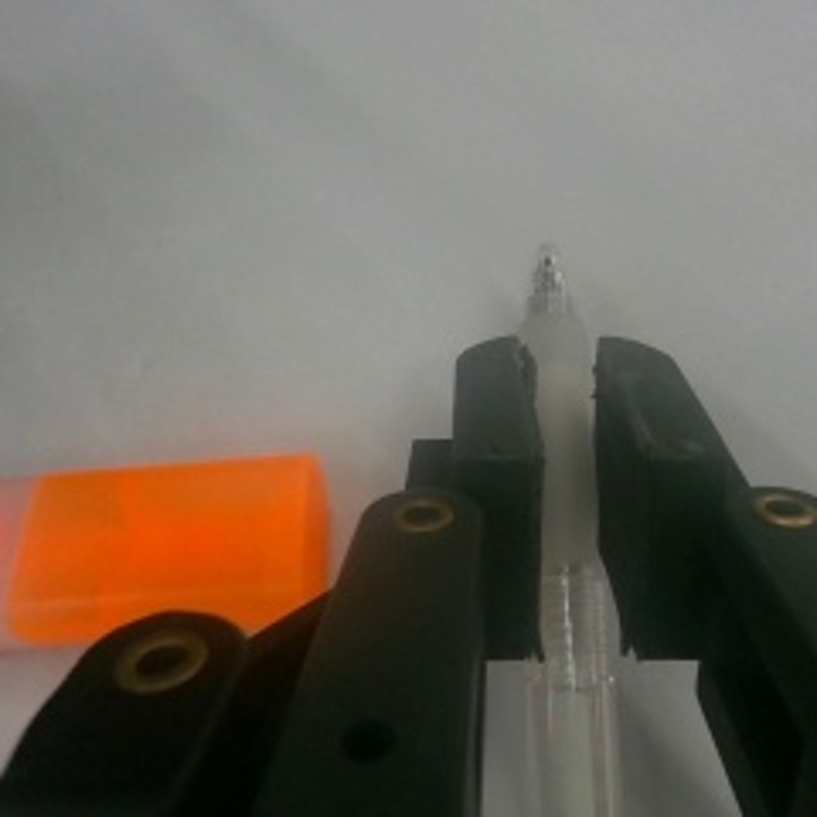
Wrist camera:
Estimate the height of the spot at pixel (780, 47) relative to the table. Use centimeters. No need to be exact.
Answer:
About 0 centimetres
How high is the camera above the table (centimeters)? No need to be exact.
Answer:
About 11 centimetres
